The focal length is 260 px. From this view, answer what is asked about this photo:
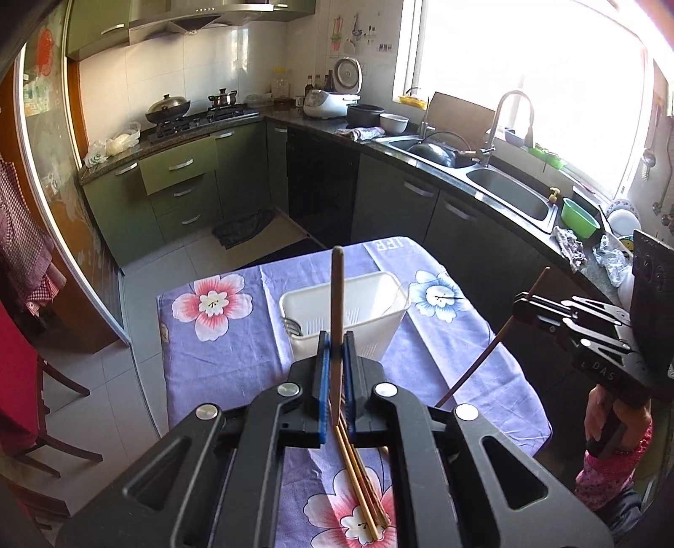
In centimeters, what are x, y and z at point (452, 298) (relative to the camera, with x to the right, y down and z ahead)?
(25.0, 4.7, 51.1)

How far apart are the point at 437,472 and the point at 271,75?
8.261 ft

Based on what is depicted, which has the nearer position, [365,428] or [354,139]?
[365,428]

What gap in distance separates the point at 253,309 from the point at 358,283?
0.772ft

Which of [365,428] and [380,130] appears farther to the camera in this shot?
[380,130]

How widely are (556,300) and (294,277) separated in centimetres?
79.0

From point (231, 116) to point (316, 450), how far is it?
184.1cm

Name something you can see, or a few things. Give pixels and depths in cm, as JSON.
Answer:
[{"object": "sink", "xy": [509, 192], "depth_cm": 93.0}, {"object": "purple floral cloth", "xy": [220, 358], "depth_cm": 38.6}, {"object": "light brown chopstick", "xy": [337, 303], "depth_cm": 11.8}, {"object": "white slotted utensil holder", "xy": [370, 295], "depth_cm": 33.4}]

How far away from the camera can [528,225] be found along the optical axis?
0.633 metres

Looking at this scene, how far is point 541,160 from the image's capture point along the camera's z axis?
0.836 m

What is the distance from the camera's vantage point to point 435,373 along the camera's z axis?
1.283ft

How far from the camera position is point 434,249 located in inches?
37.50

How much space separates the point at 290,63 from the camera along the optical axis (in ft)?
5.375

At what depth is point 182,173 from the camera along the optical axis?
1.237 m

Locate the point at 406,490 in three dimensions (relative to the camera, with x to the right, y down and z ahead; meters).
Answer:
(0.015, 0.045, 0.039)

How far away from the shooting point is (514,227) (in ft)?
2.098

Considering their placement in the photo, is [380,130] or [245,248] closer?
[380,130]

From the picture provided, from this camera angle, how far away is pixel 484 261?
78.3 cm
